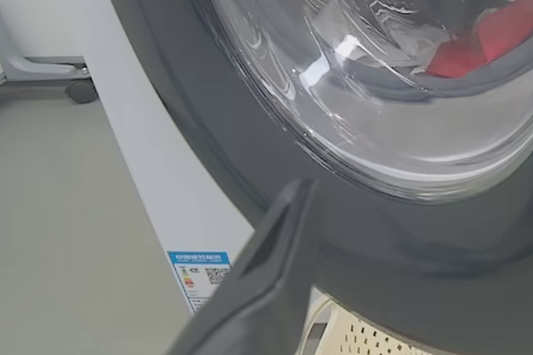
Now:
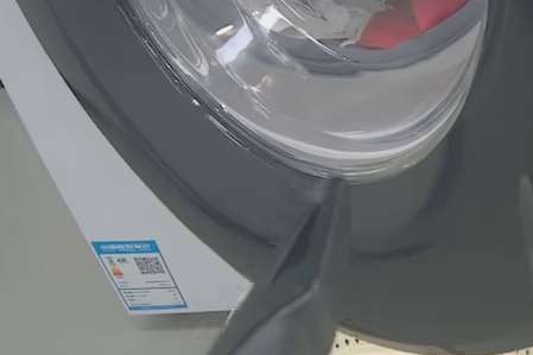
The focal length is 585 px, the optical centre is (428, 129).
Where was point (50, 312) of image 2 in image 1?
[121, 318]
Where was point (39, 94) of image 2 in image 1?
[132, 111]
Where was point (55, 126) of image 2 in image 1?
[144, 141]
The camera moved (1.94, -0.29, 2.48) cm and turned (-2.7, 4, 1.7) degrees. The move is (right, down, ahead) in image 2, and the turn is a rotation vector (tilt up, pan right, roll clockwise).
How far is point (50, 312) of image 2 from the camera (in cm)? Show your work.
Same point in image 1: (121, 318)
Lens distortion: too large to triangulate
Depth ≈ 67.1 cm
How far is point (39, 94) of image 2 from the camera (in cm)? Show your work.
Same point in image 1: (132, 111)
Lens distortion: too large to triangulate
Depth ≈ 48.2 cm
